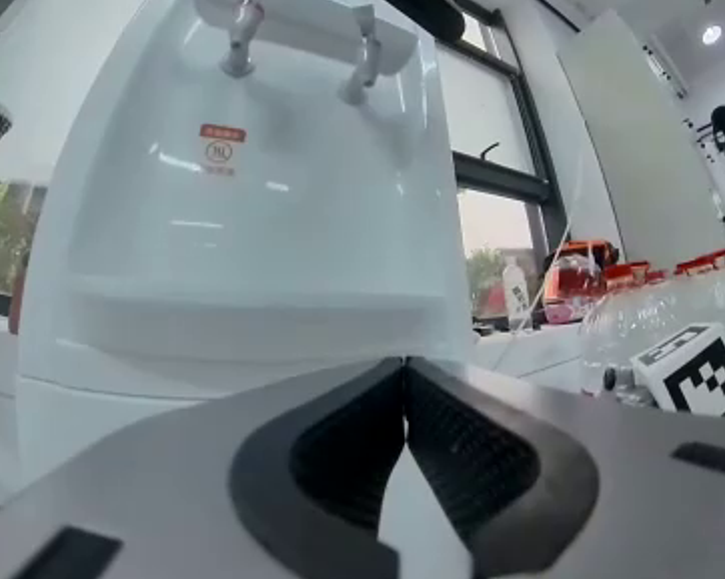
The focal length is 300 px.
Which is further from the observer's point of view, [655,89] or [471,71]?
[471,71]

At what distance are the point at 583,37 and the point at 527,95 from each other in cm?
46.1

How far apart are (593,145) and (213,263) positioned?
5.202 ft

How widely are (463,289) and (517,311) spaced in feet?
2.054

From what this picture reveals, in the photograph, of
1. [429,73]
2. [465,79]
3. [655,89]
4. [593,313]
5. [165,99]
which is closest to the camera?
[165,99]

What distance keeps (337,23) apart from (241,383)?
318mm

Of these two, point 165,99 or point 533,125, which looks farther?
point 533,125

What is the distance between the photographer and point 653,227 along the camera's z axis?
87.0 cm

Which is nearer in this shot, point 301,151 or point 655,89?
point 301,151

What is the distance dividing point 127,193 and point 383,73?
0.263m

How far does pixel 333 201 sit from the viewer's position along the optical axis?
0.226 meters

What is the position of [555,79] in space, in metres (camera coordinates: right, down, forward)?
(1.051, -1.102, 1.168)

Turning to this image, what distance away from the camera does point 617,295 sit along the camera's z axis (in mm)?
538

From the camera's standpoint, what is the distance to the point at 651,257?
2.918 feet

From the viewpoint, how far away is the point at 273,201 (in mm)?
208

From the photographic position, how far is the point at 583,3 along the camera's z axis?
4.456ft

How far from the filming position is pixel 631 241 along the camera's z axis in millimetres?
959

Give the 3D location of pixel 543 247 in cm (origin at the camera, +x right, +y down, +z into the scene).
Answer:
(89.4, -17.7, 133.0)

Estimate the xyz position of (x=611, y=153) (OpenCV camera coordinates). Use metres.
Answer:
(1.114, -0.556, 0.983)

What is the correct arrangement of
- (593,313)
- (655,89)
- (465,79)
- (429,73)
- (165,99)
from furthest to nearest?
(465,79) → (655,89) → (593,313) → (429,73) → (165,99)

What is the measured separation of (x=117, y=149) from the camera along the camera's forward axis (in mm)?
152

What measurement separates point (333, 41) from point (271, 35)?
0.063 m

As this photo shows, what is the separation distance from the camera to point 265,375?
164 mm
